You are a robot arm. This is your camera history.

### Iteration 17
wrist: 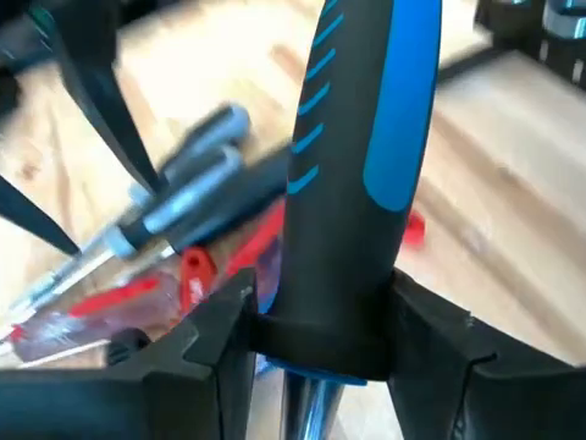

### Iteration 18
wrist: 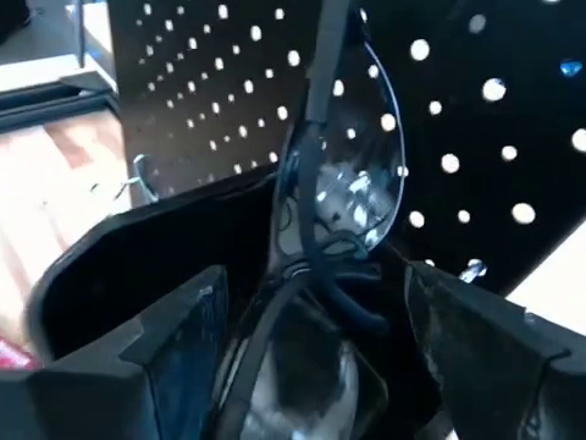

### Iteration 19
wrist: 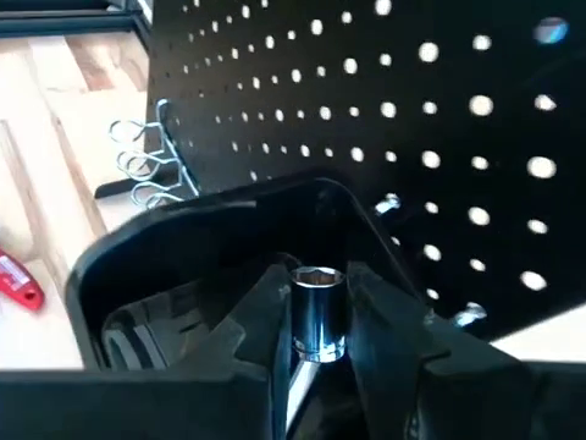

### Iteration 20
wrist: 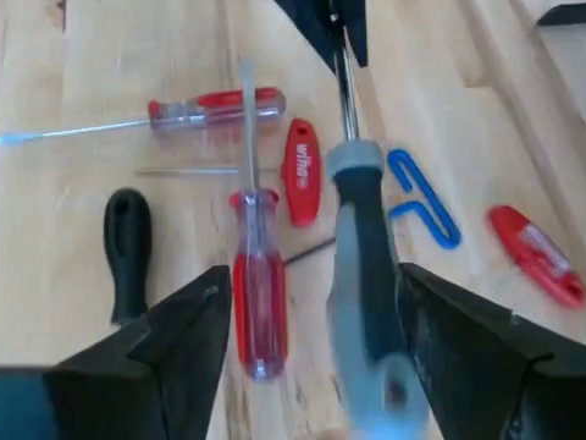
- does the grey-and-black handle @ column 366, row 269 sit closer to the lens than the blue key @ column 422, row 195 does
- yes
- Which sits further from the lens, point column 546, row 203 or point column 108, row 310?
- point column 546, row 203
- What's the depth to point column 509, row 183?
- 11.5 inches
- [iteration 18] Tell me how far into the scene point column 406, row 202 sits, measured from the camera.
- 5.8 inches
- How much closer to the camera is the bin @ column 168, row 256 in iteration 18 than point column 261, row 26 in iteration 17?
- 9.8 inches
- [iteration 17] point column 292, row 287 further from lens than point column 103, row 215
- no
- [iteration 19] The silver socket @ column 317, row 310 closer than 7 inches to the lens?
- yes
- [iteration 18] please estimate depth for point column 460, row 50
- 4.5 inches
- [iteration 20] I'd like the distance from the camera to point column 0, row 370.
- 1.4 inches
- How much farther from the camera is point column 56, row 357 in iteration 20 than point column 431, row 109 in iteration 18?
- 3.5 inches
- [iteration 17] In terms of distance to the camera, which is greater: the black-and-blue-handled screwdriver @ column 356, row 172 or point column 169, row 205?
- point column 169, row 205
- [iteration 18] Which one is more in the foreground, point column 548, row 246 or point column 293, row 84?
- point column 548, row 246
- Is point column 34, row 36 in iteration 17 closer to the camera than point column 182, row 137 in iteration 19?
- yes
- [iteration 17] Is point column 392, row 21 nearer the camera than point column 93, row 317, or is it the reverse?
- point column 392, row 21
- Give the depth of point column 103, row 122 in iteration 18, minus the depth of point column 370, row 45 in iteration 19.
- 16.6 inches
